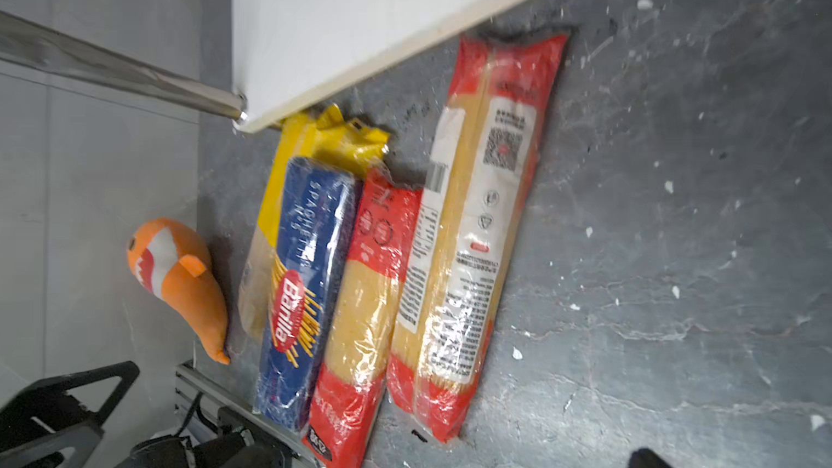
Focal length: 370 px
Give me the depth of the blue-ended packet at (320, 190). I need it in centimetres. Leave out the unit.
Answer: 33.1
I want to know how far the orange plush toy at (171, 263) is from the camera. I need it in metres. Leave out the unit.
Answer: 0.535
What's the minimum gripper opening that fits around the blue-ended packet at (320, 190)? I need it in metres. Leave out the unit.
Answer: 0.059
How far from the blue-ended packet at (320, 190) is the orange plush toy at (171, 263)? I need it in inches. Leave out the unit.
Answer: 14.2
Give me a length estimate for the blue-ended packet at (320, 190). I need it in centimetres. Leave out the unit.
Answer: 25.8
